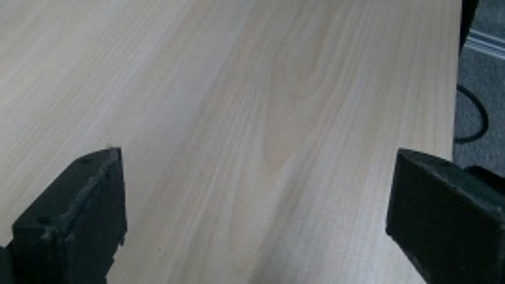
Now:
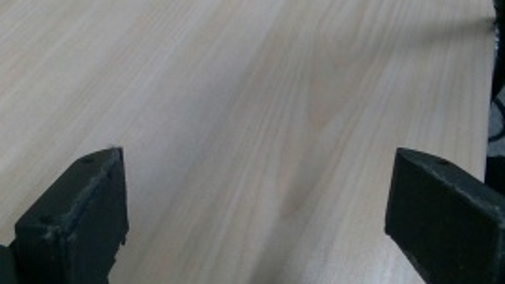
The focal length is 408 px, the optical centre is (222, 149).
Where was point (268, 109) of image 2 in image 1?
[224, 146]
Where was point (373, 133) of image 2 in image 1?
[334, 168]
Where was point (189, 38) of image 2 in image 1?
[141, 70]
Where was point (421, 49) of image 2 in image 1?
[385, 73]
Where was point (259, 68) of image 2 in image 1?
[214, 100]
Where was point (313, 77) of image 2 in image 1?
[272, 108]
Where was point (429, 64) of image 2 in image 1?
[393, 89]
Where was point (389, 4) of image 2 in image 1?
[352, 25]
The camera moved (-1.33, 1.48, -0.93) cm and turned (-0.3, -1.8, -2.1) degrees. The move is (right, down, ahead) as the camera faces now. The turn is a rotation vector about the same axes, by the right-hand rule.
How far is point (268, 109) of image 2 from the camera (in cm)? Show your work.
Same point in image 1: (224, 146)
Lens distortion: small
With the camera's turn undone = (224, 146) rotated by (0.3, 1.8, 2.1) degrees = (237, 144)
Disparity in y = 144 − 109 = 35 px
Pixels from centre = 144 − 149 = -5 px
Depth = (focal length × move down − pixels from centre × move ahead) / disparity = (408 × 1.48 − (-5) × (-0.93)) / 35 = (603.84 − 4.65) / 35 = 599.19 / 35 = 17.1 cm
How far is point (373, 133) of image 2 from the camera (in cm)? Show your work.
Same point in image 1: (334, 168)
Lens distortion: small
With the camera's turn undone = (334, 168) rotated by (0.3, 1.8, 2.1) degrees = (347, 170)
Disparity in y = 170 − 133 = 37 px
Pixels from centre = 170 − 149 = 21 px
Depth = (focal length × move down − pixels from centre × move ahead) / disparity = (408 × 1.48 − 21 × (-0.93)) / 37 = (603.84 − (-19.53)) / 37 = 623.37 / 37 = 16.8 cm
